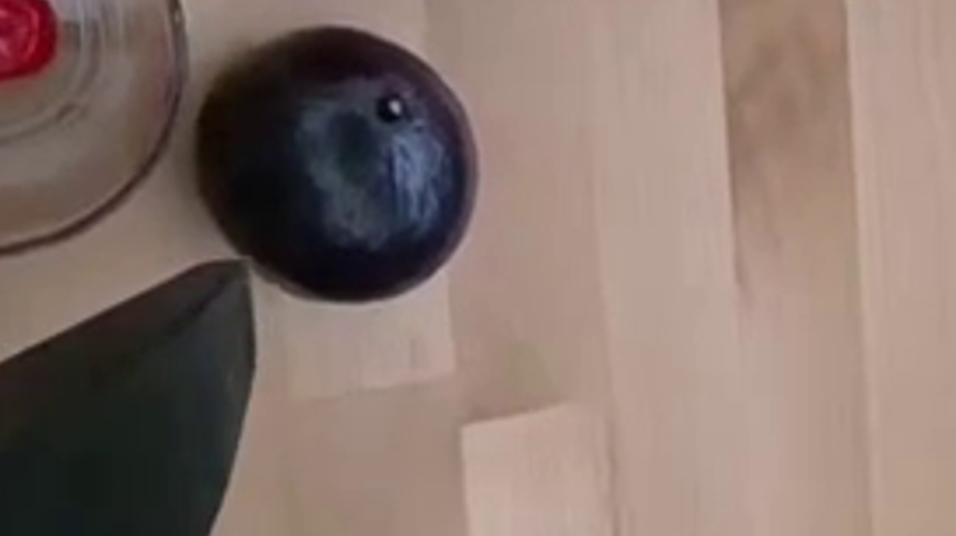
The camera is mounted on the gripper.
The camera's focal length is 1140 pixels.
A gripper closing on the dark purple round fruit at pixel (330, 131) needs an opening of about 0.064m.
